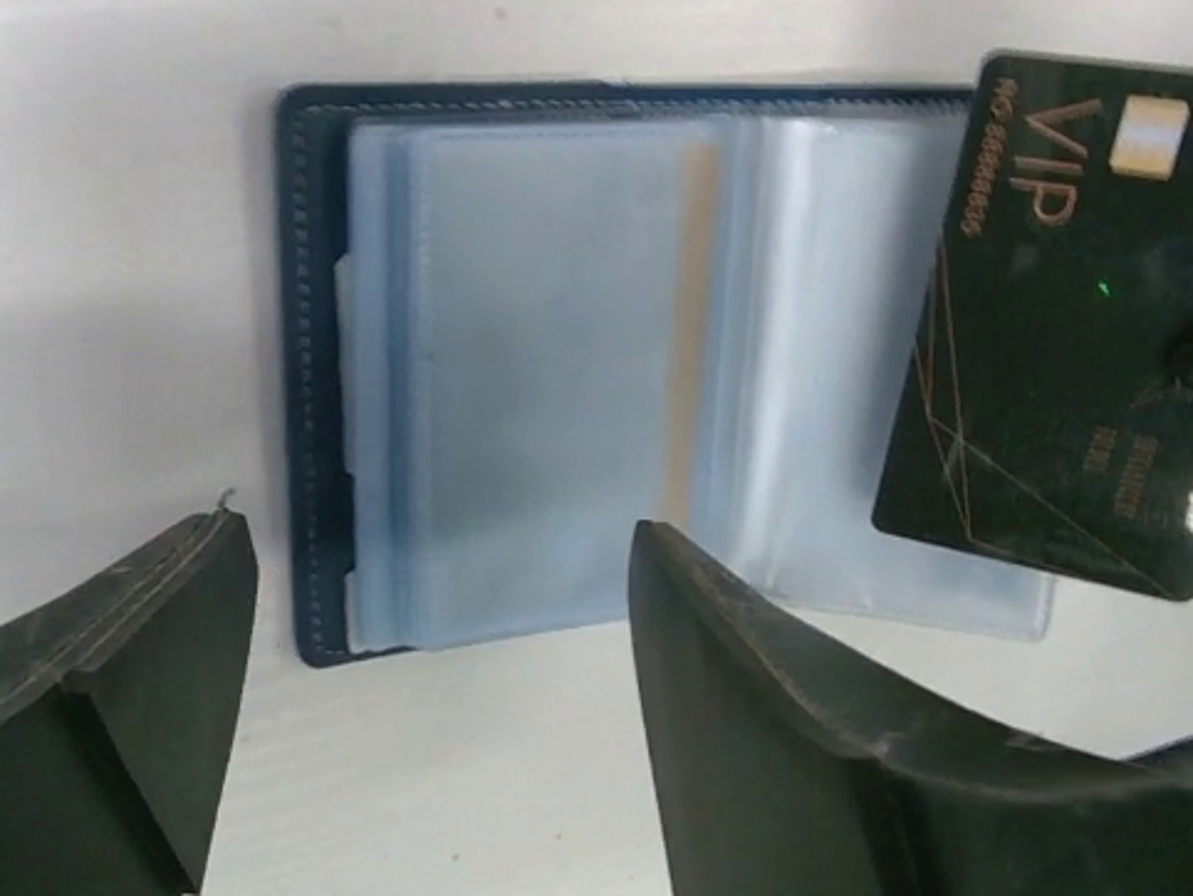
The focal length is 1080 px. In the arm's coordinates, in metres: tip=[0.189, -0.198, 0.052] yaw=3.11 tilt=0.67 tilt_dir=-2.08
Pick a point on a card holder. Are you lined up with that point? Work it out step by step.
Card holder: pixel (518, 300)
Going straight down, the gripper lands at: (366, 447)
Error right in the image: about 0.027 m
Error up in the image: about 0.024 m
Image right, in the arm's axes = (cos(yaw), sin(yaw)) = (cos(3.11), sin(3.11)) = (-1.000, 0.032)
Image up, in the arm's axes = (-sin(yaw), cos(yaw)) = (-0.032, -1.000)
Move = error right * image right + error up * image up = 0.027 * (-1.000, 0.032) + 0.024 * (-0.032, -1.000) = (-0.028, -0.023) m
Target = tip + move = (0.189, -0.198) + (-0.028, -0.023) = (0.161, -0.221) m
Distance to move = sqrt((-0.028)^2 + (-0.023)^2) = 0.036 m
Lined up (within 0.02 m)? 0.036 >= 0.02, so no
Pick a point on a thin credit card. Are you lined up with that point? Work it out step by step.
Thin credit card: pixel (1152, 176)
Going straight down, the gripper lands at: (366, 447)
Error right in the image: about 0.114 m
Error up in the image: about 0.047 m
Image right, in the arm's axes = (cos(yaw), sin(yaw)) = (cos(3.11), sin(3.11)) = (-1.000, 0.032)
Image up, in the arm's axes = (-sin(yaw), cos(yaw)) = (-0.032, -1.000)
Move = error right * image right + error up * image up = 0.114 * (-1.000, 0.032) + 0.047 * (-0.032, -1.000) = (-0.116, -0.043) m
Target = tip + move = (0.189, -0.198) + (-0.116, -0.043) = (0.073, -0.241) m
Distance to move = sqrt((-0.116)^2 + (-0.043)^2) = 0.124 m
Lined up (within 0.02 m)? 0.124 >= 0.02, so no
